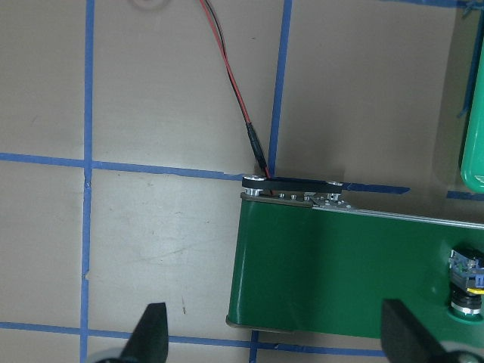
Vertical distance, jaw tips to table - 307 millimetres.
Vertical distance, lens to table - 457 millimetres.
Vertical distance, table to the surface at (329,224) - 70 millimetres.
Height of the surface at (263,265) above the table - 71 millimetres.
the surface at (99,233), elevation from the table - 0 millimetres.
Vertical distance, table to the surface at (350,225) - 70 millimetres.
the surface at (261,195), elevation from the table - 64 millimetres.
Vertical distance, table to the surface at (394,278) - 69 millimetres.
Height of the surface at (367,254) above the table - 69 millimetres.
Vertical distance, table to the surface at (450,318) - 68 millimetres.
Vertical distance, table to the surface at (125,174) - 0 millimetres.
